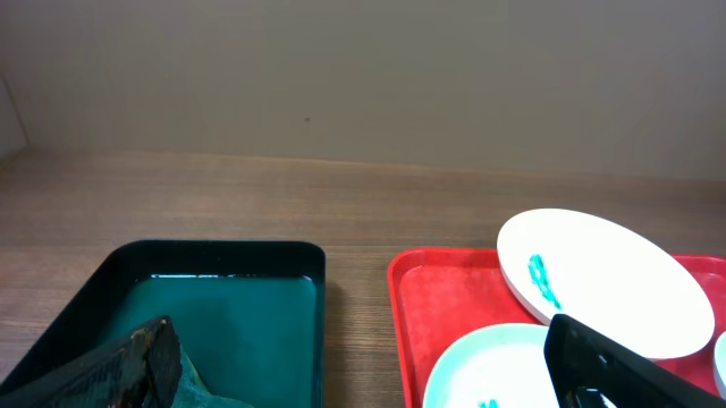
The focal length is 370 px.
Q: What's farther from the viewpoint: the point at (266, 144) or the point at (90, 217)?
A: The point at (266, 144).
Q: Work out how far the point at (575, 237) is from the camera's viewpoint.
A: 40.6 centimetres.
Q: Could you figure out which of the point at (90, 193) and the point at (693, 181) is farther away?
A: The point at (693, 181).
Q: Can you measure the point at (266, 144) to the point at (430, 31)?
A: 30.2 centimetres.
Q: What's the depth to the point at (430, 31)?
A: 50.8 centimetres.
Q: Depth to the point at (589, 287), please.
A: 36.3 centimetres.
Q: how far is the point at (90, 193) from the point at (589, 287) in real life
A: 60.1 centimetres.
